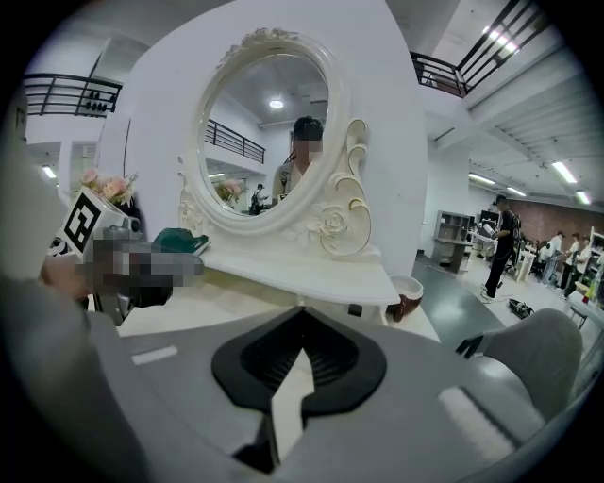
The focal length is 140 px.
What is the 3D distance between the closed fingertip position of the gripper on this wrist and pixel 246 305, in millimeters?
254

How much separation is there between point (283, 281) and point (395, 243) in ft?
0.938

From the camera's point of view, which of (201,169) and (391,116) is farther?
(201,169)

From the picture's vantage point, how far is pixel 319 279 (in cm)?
26.0

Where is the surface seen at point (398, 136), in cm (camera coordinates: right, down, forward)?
(22.3, -24.2, 25.8)

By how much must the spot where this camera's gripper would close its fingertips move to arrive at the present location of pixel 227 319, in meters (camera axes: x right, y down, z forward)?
(-0.154, 0.117, 0.147)

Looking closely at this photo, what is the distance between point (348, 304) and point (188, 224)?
560mm

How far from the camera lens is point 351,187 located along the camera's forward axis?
0.285 meters

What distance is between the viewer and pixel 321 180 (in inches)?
11.46

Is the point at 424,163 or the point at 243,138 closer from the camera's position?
the point at 424,163

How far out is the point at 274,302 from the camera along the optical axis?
1.042 ft

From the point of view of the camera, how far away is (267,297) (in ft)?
1.091

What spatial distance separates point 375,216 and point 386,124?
0.740 ft

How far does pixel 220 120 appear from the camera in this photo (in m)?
3.116

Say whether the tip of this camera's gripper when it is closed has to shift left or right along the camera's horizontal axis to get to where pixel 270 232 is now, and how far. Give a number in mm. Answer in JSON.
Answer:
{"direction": "left", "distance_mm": 83}

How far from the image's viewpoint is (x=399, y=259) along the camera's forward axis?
0.330m

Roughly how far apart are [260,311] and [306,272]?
13.7 centimetres

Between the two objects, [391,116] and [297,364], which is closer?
[297,364]

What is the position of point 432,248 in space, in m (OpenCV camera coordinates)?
(3.479, 0.281, 3.101)

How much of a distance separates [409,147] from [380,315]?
14.63 inches

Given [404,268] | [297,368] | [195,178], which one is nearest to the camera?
[297,368]

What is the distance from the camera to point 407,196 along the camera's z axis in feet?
0.964

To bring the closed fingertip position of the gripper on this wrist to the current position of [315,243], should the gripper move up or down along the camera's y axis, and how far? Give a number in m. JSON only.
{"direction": "up", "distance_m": 0.040}

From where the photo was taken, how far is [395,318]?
0.234m

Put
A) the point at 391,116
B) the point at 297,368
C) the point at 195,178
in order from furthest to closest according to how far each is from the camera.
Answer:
the point at 195,178 > the point at 391,116 > the point at 297,368

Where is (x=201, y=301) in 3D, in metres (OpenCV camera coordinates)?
(-0.257, 0.157, 0.292)

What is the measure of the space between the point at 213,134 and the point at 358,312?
529.9 centimetres
